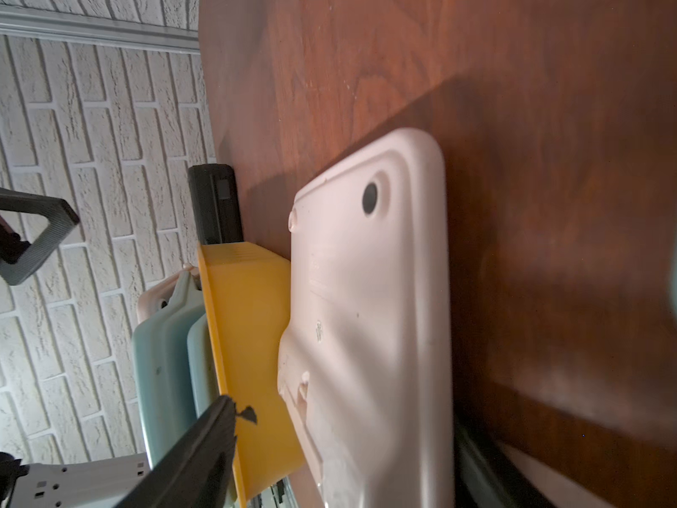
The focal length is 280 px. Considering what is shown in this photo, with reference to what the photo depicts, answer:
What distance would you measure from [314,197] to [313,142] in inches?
1.44

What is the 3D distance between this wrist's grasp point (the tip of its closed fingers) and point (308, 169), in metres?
0.12

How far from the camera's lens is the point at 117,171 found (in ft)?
2.06

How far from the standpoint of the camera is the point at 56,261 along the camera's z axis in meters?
0.60

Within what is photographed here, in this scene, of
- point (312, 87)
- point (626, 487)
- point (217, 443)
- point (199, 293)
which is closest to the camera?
point (626, 487)

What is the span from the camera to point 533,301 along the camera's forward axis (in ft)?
0.20

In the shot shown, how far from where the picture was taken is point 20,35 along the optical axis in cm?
53.3

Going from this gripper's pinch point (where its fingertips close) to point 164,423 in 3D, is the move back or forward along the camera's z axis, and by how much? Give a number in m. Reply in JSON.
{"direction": "forward", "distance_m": 0.052}

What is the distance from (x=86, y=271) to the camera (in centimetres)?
62.2

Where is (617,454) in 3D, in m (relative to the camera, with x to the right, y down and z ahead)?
(0.051, 0.034, 0.054)

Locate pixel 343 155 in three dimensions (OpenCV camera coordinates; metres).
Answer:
(0.002, -0.041, 0.126)

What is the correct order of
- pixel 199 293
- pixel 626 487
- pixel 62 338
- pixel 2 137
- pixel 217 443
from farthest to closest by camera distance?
pixel 62 338, pixel 2 137, pixel 199 293, pixel 217 443, pixel 626 487

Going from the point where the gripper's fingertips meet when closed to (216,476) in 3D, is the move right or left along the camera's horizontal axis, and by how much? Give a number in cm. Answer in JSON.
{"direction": "left", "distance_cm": 3.3}

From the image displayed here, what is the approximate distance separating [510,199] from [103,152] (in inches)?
31.77

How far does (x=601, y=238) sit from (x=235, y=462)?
0.582 feet

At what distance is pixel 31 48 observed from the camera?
21.43 inches

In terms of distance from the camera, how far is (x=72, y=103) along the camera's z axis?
1.908ft

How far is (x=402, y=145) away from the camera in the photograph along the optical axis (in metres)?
0.07

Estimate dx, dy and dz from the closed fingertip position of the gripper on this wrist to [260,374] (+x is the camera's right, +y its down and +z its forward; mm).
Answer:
(-43, 14, 65)

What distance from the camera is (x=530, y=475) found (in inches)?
2.73

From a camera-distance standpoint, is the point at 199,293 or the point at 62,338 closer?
the point at 199,293

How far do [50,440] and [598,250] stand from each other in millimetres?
977

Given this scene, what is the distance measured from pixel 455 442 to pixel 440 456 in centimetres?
2.1

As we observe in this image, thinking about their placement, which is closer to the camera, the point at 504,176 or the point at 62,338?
the point at 504,176

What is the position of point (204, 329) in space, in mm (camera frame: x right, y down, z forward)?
(-75, 39, 157)

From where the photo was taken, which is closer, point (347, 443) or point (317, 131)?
point (347, 443)

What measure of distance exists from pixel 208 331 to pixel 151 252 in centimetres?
64.2
